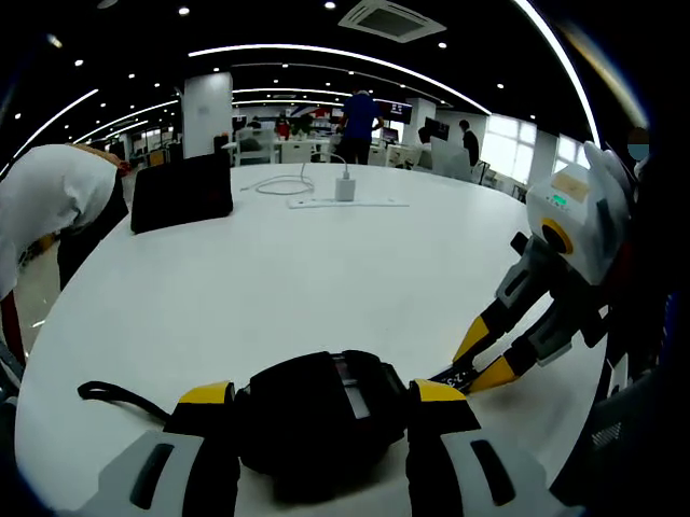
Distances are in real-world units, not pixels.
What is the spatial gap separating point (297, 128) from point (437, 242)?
366.9 centimetres

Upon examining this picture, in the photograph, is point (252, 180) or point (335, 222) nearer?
point (335, 222)

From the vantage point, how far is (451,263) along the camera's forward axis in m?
0.325

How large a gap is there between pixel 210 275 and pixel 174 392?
156mm

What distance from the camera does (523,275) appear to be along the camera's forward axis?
5.48 inches

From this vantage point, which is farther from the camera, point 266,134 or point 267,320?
point 266,134

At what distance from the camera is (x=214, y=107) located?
364.9cm

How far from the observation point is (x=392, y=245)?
0.352 metres

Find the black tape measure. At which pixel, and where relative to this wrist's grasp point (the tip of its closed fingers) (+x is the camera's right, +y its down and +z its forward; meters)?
(325,421), offset (-0.006, -0.009, -0.050)

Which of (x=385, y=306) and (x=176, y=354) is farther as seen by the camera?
(x=385, y=306)

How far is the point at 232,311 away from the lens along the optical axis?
212 mm

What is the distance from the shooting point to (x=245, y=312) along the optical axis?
8.37 inches

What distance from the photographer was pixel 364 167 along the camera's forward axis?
3.183 ft

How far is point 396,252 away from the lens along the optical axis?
13.10 inches

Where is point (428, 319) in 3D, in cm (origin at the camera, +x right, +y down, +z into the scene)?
(10.2, 4.8, 22.4)

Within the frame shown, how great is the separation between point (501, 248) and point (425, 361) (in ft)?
1.298

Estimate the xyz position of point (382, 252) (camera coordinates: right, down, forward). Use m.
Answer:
(0.074, -0.031, 0.329)

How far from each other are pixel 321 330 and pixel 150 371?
16.6 centimetres
